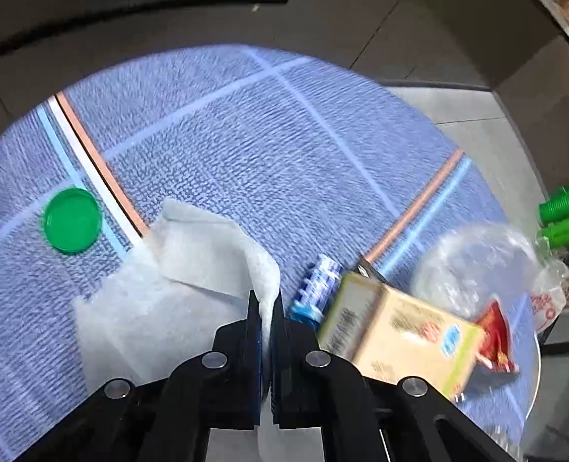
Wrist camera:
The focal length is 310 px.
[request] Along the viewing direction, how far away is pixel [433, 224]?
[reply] 23.0 centimeters
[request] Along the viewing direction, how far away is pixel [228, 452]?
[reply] 13.1 centimeters
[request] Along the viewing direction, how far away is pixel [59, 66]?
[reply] 43.5 centimeters
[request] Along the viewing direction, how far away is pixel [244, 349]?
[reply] 8.7 centimeters
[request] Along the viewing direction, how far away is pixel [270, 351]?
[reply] 9.4 centimeters
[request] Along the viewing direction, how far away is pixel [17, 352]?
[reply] 11.3 centimeters
